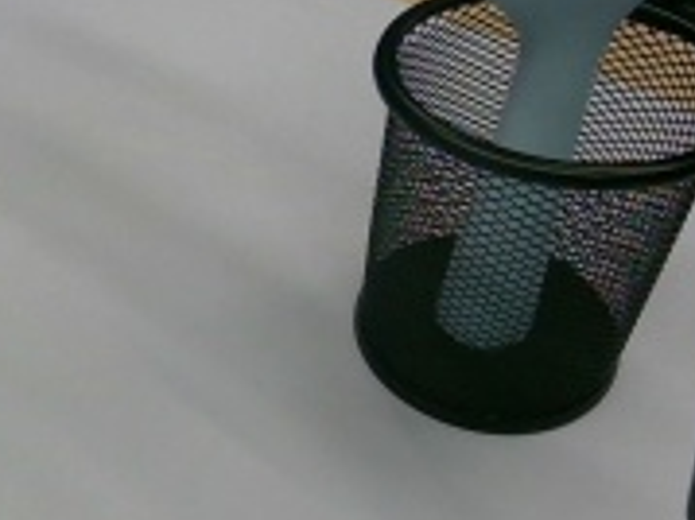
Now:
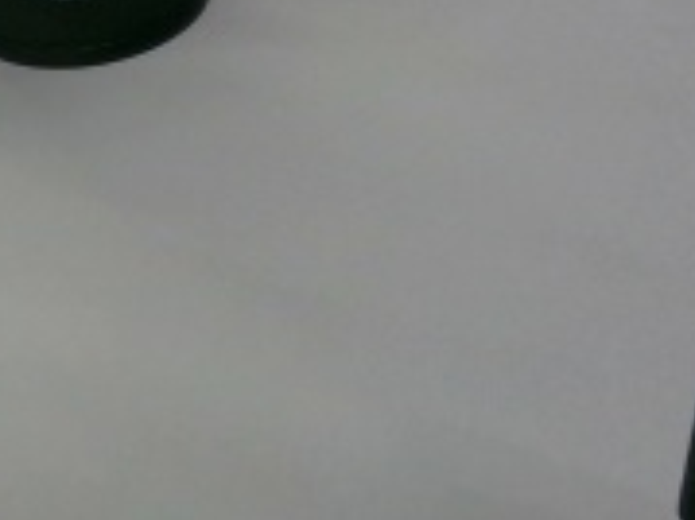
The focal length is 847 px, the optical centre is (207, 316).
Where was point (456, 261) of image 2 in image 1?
out of view
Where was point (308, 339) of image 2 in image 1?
out of view
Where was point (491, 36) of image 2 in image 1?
out of view
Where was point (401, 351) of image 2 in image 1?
out of view
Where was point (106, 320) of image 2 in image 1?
out of view
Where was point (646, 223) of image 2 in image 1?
out of view
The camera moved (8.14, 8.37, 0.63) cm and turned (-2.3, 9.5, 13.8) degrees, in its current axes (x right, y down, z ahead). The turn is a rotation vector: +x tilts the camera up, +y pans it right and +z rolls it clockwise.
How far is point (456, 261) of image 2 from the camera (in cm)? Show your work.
Match in image 1: out of view, so can't triangulate
Depth by eye ≈ 19.5 cm
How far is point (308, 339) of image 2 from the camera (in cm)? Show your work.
Match in image 1: out of view, so can't triangulate
Depth by eye ≈ 18.4 cm
